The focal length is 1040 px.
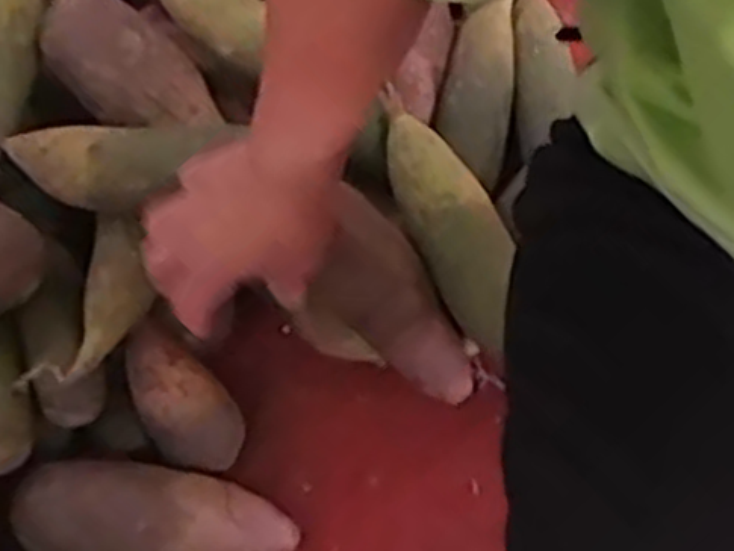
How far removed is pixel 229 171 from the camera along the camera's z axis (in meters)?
0.547

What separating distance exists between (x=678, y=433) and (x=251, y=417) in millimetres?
461

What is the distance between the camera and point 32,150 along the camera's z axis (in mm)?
707

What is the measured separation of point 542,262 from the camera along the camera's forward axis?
399 millimetres

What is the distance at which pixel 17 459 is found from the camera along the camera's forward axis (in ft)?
2.270

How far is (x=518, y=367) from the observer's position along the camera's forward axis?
15.05 inches

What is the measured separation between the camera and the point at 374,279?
2.334 ft

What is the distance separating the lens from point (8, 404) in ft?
2.300

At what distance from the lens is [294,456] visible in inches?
29.37

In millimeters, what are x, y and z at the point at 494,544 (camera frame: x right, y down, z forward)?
(86, 177, 671)

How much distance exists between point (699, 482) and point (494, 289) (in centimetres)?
40.0

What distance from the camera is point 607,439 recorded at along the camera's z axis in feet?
1.161

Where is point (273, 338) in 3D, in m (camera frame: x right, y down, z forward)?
(-0.065, 0.049, 0.798)

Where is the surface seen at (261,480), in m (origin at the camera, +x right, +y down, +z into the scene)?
(-0.069, 0.144, 0.739)
